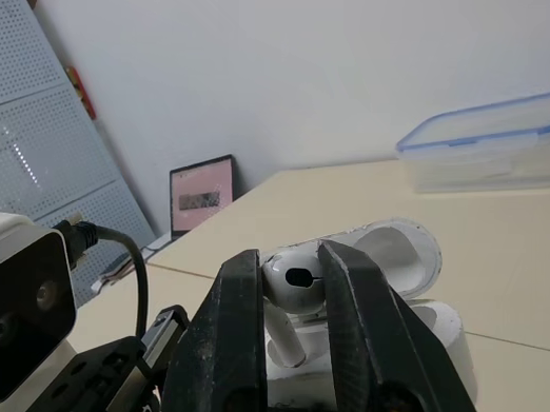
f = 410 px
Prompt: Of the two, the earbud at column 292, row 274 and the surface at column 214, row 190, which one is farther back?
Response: the surface at column 214, row 190

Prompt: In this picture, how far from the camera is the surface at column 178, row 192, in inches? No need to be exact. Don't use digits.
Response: forty-four inches

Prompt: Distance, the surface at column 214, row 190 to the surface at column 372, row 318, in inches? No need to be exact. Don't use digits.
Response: thirty-eight inches

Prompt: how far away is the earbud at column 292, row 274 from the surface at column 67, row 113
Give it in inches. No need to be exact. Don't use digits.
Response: fifty-one inches

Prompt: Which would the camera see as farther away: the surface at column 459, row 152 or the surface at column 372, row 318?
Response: the surface at column 459, row 152

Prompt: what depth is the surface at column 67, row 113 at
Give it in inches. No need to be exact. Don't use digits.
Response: forty-seven inches

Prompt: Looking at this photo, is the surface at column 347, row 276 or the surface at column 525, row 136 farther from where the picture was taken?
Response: the surface at column 525, row 136

